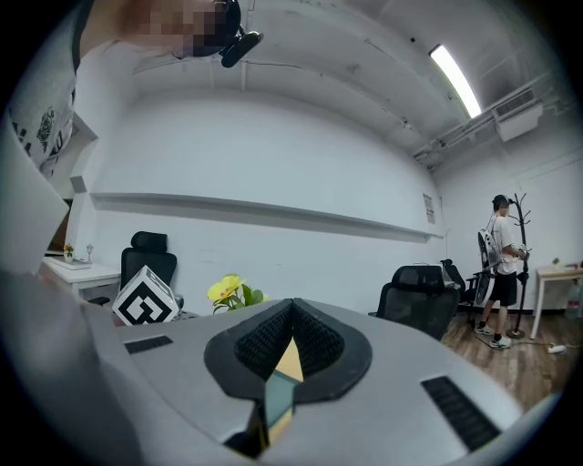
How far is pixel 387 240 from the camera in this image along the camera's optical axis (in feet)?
5.381

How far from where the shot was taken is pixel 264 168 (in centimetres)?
117.3

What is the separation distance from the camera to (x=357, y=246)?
4.868 feet

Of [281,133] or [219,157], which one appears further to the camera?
[281,133]

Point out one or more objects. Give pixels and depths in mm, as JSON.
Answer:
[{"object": "white wall", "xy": [273, 154], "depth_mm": 1223}]

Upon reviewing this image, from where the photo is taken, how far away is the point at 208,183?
1.020 metres

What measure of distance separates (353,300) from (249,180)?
64.41 inches

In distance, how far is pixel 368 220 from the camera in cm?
142.0

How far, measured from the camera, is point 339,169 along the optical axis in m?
1.408

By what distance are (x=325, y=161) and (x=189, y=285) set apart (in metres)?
1.791

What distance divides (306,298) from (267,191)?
1.050 metres

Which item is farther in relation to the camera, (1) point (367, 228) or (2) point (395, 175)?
(2) point (395, 175)

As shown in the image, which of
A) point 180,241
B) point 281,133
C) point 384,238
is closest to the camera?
point 180,241

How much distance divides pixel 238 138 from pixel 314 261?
143.2 centimetres

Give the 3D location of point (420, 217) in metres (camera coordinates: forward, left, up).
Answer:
(1.770, -2.054, 0.215)

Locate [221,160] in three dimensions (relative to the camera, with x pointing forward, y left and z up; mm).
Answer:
(1078, 649, 636)

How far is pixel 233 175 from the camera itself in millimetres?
1089

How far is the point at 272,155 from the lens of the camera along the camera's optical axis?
1218mm
